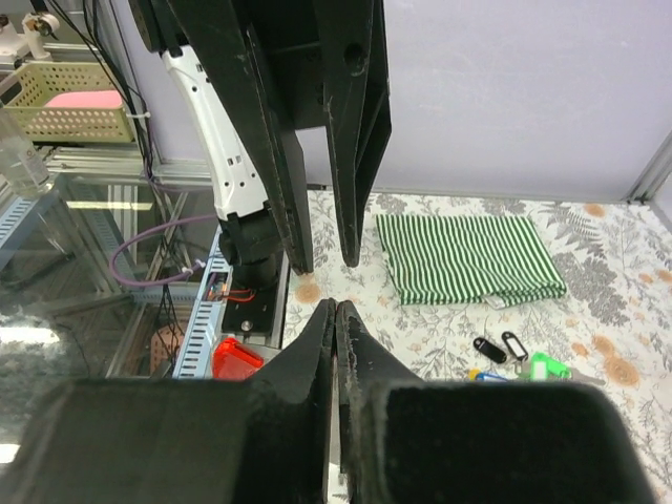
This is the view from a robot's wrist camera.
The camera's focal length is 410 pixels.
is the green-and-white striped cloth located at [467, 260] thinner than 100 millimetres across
no
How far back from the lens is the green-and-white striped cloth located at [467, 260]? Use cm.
about 67.1 centimetres
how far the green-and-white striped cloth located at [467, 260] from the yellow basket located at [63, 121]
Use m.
about 0.840 metres
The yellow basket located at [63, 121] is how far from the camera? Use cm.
about 83.2 centimetres
